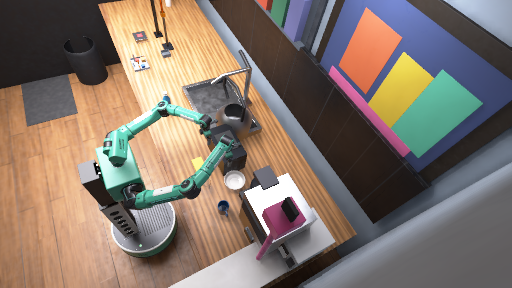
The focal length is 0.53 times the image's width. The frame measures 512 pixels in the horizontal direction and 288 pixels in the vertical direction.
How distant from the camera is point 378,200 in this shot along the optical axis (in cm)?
201.7

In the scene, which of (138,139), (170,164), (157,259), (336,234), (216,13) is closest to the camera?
(336,234)

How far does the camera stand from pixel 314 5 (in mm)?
1982

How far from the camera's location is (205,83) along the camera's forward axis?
2.759 metres

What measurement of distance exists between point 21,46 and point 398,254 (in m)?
4.346

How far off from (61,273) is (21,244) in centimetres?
50.4

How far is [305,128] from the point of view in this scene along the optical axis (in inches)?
100.86

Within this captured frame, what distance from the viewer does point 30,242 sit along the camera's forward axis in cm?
263.4

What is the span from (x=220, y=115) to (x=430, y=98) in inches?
59.08

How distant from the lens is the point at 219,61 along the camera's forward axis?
3046 millimetres

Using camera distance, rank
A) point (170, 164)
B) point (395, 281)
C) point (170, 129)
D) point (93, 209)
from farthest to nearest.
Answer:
1. point (93, 209)
2. point (170, 129)
3. point (170, 164)
4. point (395, 281)

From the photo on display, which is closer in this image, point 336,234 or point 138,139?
point 336,234

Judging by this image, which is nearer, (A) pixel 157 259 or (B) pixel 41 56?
(A) pixel 157 259

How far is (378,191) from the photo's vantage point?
78.16 inches

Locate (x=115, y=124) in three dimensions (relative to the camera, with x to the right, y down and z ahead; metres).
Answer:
(-1.762, -0.245, 3.485)

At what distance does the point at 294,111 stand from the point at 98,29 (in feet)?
9.230

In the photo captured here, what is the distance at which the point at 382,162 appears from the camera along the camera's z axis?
73.14 inches

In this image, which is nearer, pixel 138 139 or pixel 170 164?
pixel 170 164

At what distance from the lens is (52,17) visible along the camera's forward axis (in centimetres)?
321.7

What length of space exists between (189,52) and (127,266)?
226.3 cm

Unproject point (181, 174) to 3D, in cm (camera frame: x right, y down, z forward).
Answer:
(-60.1, 24.6, 224.1)

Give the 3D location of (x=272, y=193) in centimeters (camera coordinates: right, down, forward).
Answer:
(10.4, 31.3, 175.8)

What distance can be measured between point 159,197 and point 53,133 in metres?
2.534
